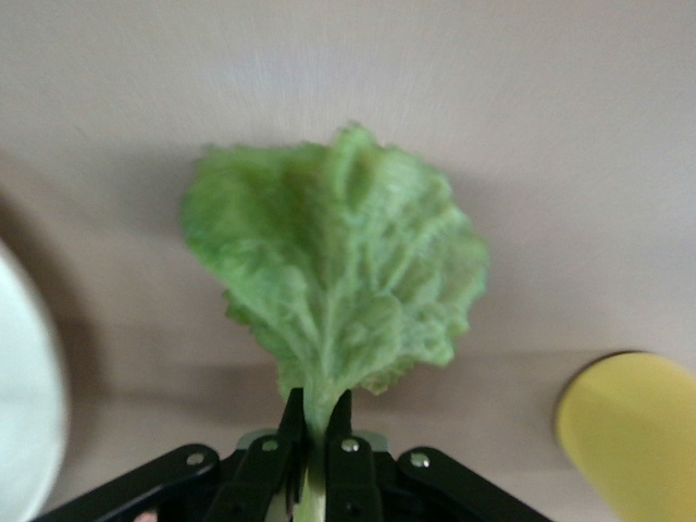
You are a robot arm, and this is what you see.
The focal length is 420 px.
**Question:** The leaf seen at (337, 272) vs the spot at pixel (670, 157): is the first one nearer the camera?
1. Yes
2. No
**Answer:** 1

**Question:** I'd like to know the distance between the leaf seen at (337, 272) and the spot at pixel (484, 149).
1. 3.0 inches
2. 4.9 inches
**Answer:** 1

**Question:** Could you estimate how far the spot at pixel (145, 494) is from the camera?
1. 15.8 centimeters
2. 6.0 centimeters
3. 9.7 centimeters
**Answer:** 3

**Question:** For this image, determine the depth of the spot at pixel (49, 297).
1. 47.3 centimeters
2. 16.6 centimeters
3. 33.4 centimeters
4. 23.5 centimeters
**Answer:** 2

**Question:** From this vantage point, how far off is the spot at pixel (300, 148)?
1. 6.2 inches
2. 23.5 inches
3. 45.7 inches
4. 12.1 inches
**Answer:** 1

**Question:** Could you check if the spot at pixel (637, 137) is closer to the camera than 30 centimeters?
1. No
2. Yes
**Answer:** 2

